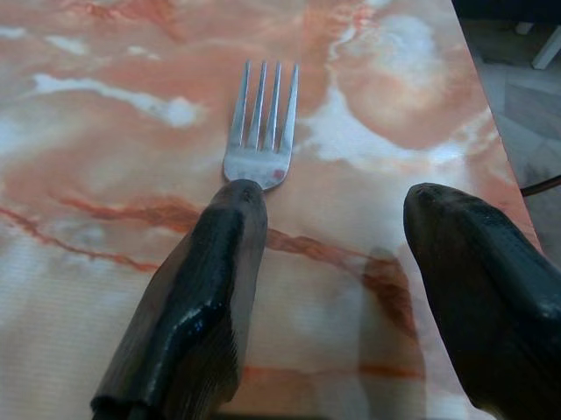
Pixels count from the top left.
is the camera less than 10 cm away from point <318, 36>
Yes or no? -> No
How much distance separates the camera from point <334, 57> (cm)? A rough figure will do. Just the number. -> 17
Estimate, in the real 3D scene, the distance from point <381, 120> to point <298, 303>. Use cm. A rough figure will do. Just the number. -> 9
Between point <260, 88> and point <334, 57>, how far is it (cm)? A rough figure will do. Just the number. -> 5
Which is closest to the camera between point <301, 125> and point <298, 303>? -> point <298, 303>
